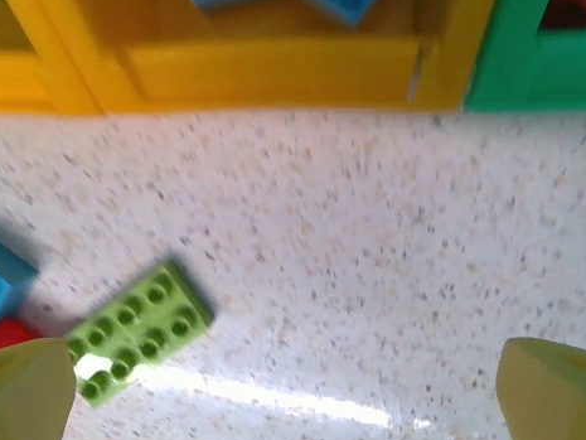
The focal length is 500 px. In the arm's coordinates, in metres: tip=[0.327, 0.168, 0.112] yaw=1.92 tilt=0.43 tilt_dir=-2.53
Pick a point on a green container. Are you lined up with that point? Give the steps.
Green container: pixel (527, 62)
Spot straight below the gripper: (313, 254)
Offset right in the picture ≈ 0.062 m
Offset up in the picture ≈ 0.065 m
Picture right, in the arm's axes = (cos(yaw), sin(yaw)) = (cos(1.92), sin(1.92)) = (-0.342, 0.940)
Picture up, in the arm's axes = (-sin(yaw), cos(yaw)) = (-0.940, -0.342)
Move = offset right × picture right + offset up × picture up = 0.062 × (-0.342, 0.940) + 0.065 × (-0.940, -0.342) = (-0.082, 0.036) m
Target = tip + move = (0.327, 0.168) + (-0.082, 0.036) = (0.245, 0.204) m
Length of the move = √((-0.082)² + 0.036²) = 0.090 m
Lined up (within 0.02 m)? 0.090 ≥ 0.02, so no
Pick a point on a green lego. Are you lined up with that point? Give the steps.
Green lego: pixel (136, 329)
Spot straight below the gripper: (313, 254)
Offset right in the picture ≈ -0.071 m
Offset up in the picture ≈ -0.031 m
Picture right, in the arm's axes = (cos(yaw), sin(yaw)) = (cos(1.92), sin(1.92)) = (-0.342, 0.940)
Picture up, in the arm's axes = (-sin(yaw), cos(yaw)) = (-0.940, -0.342)
Move = offset right × picture right + offset up × picture up = -0.071 × (-0.342, 0.940) + (-0.031) × (-0.940, -0.342) = (0.053, -0.056) m
Target = tip + move = (0.327, 0.168) + (0.053, -0.056) = (0.380, 0.112) m
Length of the move = √(0.053² + (-0.056)²) = 0.077 m
Lined up (within 0.02 m)? 0.077 ≥ 0.02, so no
